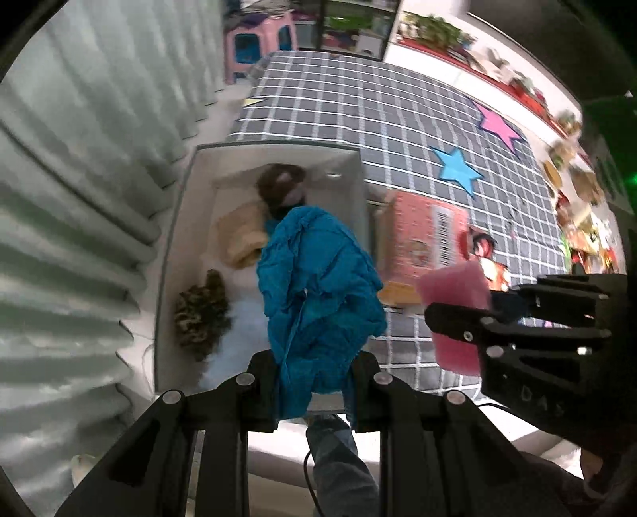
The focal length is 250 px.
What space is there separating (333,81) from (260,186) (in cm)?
37.4

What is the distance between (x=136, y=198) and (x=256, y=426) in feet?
3.144

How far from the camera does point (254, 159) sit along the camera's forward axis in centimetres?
27.9

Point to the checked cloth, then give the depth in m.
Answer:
[398,131], 0.393 m

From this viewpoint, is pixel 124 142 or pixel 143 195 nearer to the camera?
pixel 124 142

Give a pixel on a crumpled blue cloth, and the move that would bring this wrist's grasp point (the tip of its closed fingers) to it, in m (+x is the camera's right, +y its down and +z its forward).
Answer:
(319, 294), offset (0.002, -0.027, -0.049)

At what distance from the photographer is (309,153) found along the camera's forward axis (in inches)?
10.63

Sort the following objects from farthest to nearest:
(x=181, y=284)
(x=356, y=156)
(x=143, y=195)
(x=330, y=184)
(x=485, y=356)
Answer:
(x=143, y=195), (x=330, y=184), (x=356, y=156), (x=181, y=284), (x=485, y=356)

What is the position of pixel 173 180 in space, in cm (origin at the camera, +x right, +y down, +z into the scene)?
(-62.3, -40.4, 91.7)

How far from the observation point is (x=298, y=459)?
692 mm

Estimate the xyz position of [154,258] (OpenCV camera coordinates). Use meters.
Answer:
(-0.642, -0.051, 0.842)

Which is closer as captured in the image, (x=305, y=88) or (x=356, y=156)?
(x=356, y=156)

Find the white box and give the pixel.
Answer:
(358,175)

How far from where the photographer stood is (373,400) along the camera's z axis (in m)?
0.072

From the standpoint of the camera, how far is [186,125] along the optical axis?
2.937 ft

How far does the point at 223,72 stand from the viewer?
101.9 cm

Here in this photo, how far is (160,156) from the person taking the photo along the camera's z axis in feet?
2.492

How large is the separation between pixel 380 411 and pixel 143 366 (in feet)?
3.346

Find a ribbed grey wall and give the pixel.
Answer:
(80, 199)

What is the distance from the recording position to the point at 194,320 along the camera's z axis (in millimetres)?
210

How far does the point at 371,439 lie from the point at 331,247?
0.907 m

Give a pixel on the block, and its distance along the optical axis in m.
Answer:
(458, 286), 0.120 m
